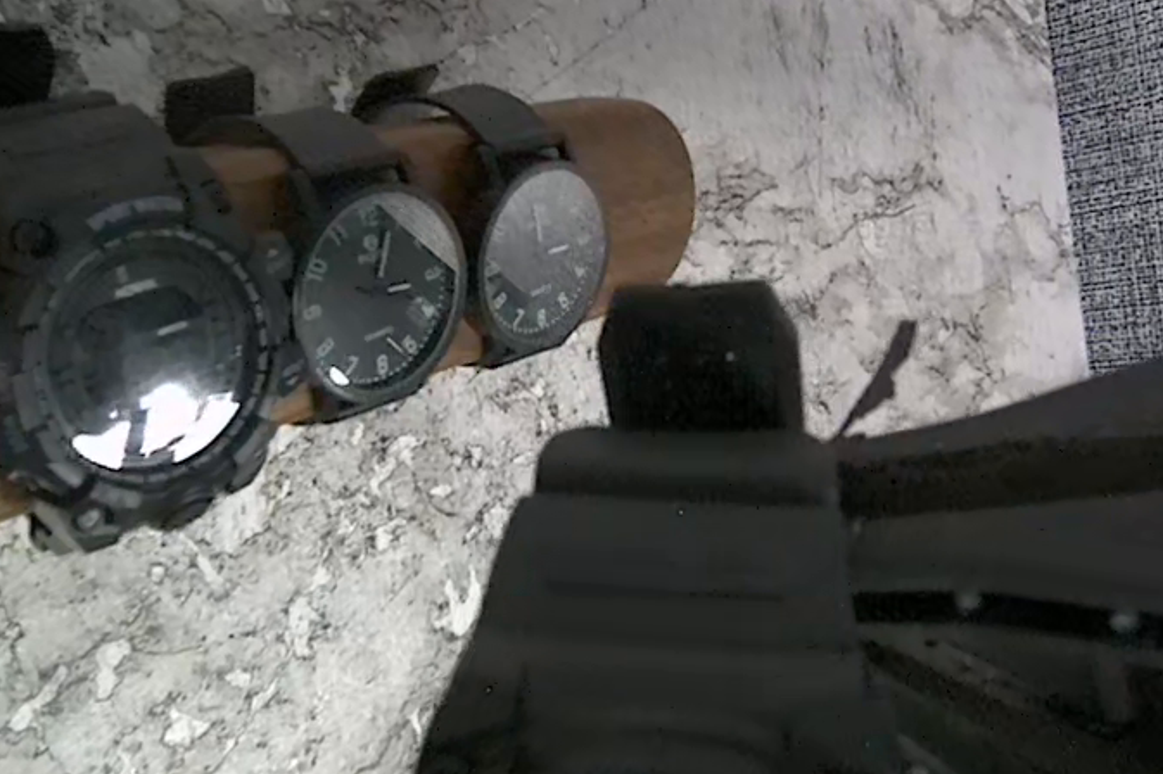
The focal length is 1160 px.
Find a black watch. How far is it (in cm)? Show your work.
Pixel: (538, 208)
Endpoints: (455, 87), (564, 341)
Apparent size = sqrt((564 - 455)**2 + (341 - 87)**2) = 276 px
Actual size ~ 5.6 cm
Depth = focal length * actual size / apparent size = 1160 * 5.6 / 276 = 23.5 cm
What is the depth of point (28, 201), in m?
0.162
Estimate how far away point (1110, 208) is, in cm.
74.5
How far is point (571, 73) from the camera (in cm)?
38.3
